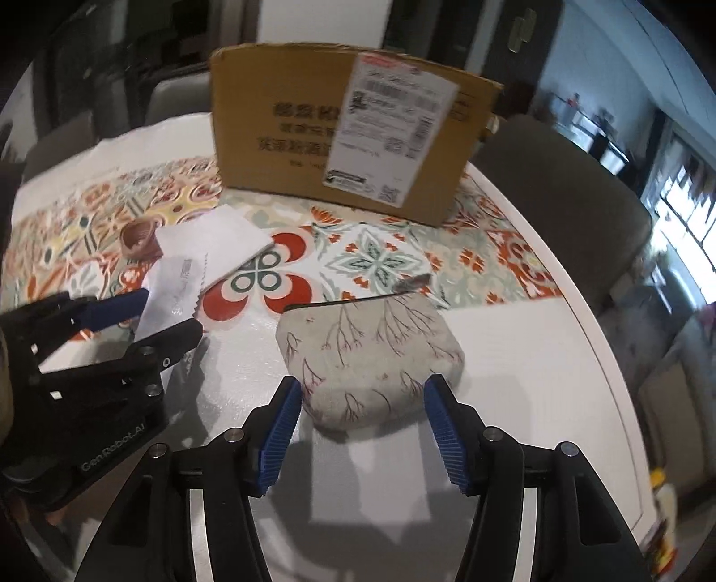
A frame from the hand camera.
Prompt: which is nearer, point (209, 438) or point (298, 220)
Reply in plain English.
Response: Point (209, 438) is closer.

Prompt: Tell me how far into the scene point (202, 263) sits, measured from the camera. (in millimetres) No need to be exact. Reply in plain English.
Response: Depth: 176 millimetres.

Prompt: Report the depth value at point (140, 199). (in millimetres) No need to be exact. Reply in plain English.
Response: The camera is 220 millimetres from point (140, 199).

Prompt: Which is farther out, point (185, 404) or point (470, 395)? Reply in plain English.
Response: Farther: point (470, 395)

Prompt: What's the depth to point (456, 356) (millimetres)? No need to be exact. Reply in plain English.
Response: About 131 millimetres.

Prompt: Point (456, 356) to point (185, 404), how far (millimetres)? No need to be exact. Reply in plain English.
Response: They're about 148 millimetres apart.

